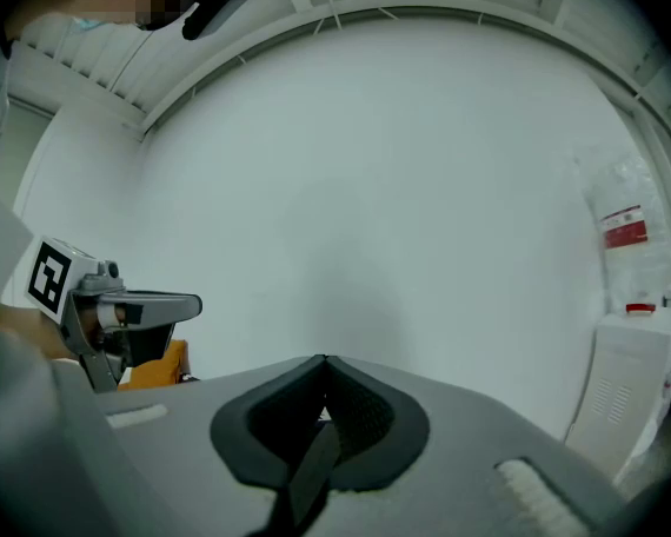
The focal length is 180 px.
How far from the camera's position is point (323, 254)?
0.50 metres

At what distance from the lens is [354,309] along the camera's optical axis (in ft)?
1.51

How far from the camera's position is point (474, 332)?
14.89 inches

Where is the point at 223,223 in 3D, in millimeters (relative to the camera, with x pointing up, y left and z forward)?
(180, 435, 610)

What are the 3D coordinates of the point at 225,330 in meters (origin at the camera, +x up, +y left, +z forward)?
(-0.225, 0.399, 0.561)

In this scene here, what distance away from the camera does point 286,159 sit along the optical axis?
22.22 inches

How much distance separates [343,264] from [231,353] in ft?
1.68

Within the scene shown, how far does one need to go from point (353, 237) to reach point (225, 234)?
1.581 ft

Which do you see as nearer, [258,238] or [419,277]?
[419,277]

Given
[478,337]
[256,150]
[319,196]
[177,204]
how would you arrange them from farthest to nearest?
1. [177,204]
2. [256,150]
3. [319,196]
4. [478,337]

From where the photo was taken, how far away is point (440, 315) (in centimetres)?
40.8

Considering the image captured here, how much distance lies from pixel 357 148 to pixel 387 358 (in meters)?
0.62

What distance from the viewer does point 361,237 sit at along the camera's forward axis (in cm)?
47.6

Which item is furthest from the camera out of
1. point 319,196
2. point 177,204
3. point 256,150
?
point 177,204

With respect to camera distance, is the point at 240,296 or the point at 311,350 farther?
the point at 240,296

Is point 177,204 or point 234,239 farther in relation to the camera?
point 177,204

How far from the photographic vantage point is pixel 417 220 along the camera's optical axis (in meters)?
0.44

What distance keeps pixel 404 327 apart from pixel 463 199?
14.94 inches

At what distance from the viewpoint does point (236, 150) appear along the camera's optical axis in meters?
0.64

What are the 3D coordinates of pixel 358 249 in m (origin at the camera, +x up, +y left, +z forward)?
(0.052, -0.062, 0.475)

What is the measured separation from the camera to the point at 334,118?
1.755 feet

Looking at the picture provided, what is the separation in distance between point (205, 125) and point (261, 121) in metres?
0.51

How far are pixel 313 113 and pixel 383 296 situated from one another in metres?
0.71
